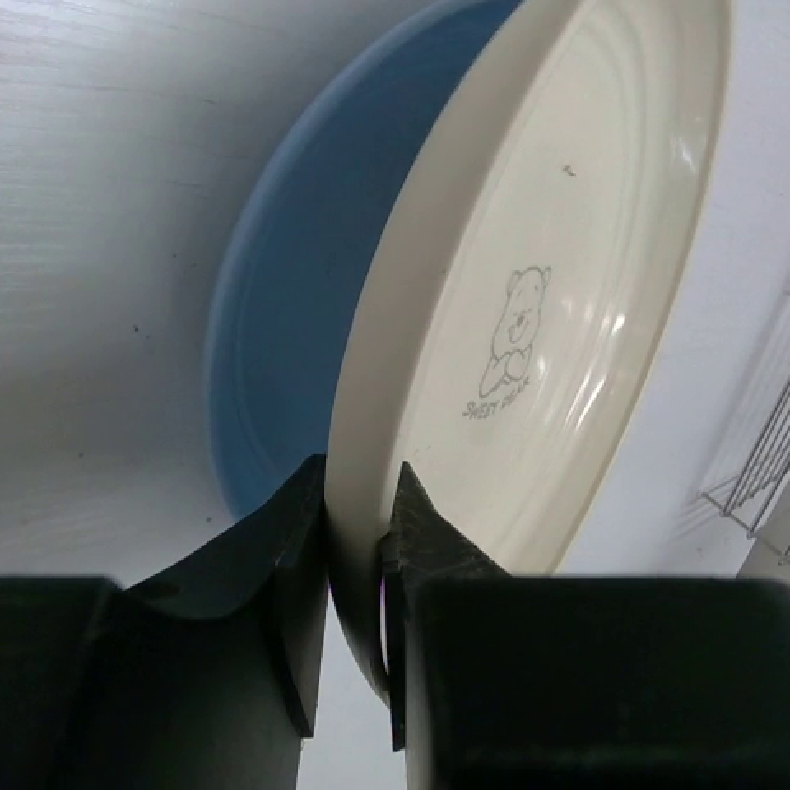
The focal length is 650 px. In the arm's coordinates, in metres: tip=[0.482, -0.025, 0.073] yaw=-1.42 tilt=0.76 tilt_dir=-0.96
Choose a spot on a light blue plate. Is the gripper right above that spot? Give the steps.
Light blue plate: pixel (295, 313)
Where the gripper would land: (236, 379)
Error right in the picture ≈ 0.020 m
Error up in the picture ≈ 0.015 m
Picture right, in the arm's axes = (cos(yaw), sin(yaw)) = (cos(-1.42), sin(-1.42)) = (0.150, -0.989)
Picture up, in the arm's axes = (-sin(yaw), cos(yaw)) = (0.989, 0.150)
Move = error right × picture right + error up × picture up = 0.020 × (0.150, -0.989) + 0.015 × (0.989, 0.150) = (0.018, -0.018) m
Goal = tip + move = (0.482, -0.025) + (0.018, -0.018) = (0.500, -0.043) m
Distance to move = √(0.018² + (-0.018)²) = 0.025 m
Lined up (within 0.02 m)? 0.025 ≥ 0.02, so no
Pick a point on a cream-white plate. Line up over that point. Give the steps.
Cream-white plate: pixel (558, 297)
Where the gripper would land: (236, 379)
Error right in the picture ≈ 0.097 m
Error up in the picture ≈ 0.011 m
Picture right, in the arm's axes = (cos(yaw), sin(yaw)) = (cos(-1.42), sin(-1.42)) = (0.150, -0.989)
Picture up, in the arm's axes = (-sin(yaw), cos(yaw)) = (0.989, 0.150)
Move = error right × picture right + error up × picture up = 0.097 × (0.150, -0.989) + 0.011 × (0.989, 0.150) = (0.025, -0.094) m
Goal = tip + move = (0.482, -0.025) + (0.025, -0.094) = (0.507, -0.119) m
Distance to move = √(0.025² + (-0.094)²) = 0.097 m
Lined up before the move (within 0.02 m)? 0.097 ≥ 0.02, so no
